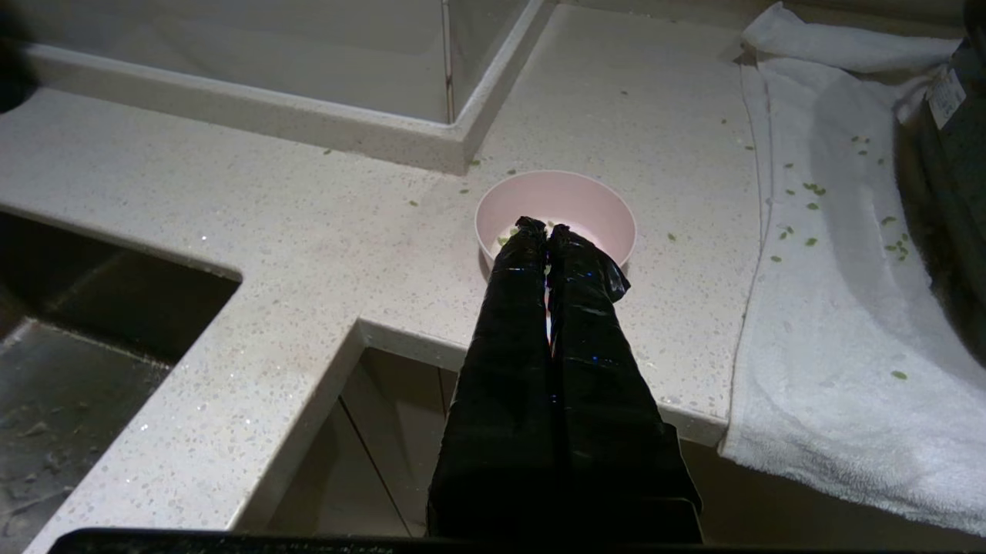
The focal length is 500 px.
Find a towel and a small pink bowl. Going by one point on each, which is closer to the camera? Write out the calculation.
Towel: pixel (857, 416), depth ~ 32.7 cm
Small pink bowl: pixel (559, 197), depth ~ 41.9 cm
Comparison: 32.7 < 41.9
Closer: towel
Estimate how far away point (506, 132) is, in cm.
51.7
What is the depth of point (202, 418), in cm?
31.2
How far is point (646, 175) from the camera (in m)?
0.482
